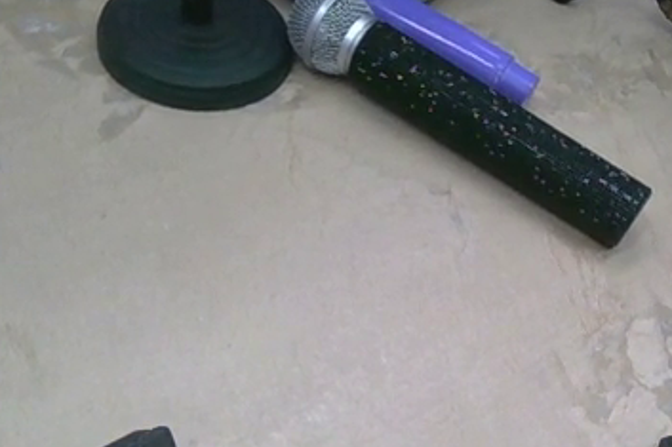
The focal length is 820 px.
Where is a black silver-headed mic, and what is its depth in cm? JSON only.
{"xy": [581, 187], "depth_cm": 44.7}
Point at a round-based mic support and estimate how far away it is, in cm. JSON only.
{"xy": [193, 48], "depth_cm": 45.7}
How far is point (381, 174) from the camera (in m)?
0.461
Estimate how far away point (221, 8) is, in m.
0.481
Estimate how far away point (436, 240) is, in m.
0.442
